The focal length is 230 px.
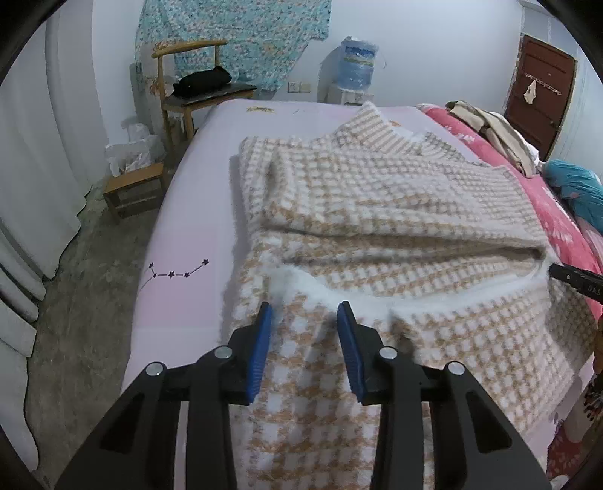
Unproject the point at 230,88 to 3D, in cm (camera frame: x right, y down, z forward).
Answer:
(-34.9, -82.1, 89.4)

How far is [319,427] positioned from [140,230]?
3.385 ft

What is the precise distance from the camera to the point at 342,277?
6.58 inches

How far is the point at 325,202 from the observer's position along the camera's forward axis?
18.1 cm

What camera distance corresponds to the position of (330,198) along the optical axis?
7.22 inches

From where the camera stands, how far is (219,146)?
29.8cm

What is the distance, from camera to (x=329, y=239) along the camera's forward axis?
168 mm

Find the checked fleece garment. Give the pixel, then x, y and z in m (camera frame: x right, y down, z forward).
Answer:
(377, 211), at (0.061, -0.034, 0.175)

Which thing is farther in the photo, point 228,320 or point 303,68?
point 303,68

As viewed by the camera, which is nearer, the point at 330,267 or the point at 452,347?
the point at 452,347

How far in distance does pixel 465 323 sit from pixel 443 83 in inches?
92.32

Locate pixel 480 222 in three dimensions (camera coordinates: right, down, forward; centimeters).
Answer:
(18.6, -3.2, 18.7)

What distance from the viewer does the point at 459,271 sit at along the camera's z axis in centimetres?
16.8

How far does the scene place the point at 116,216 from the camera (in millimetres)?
808

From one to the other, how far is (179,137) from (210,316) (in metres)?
1.561

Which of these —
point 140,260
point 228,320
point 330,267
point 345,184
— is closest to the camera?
point 228,320

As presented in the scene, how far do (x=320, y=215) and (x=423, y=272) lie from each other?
97 millimetres

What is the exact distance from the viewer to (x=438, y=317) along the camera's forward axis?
0.129 m
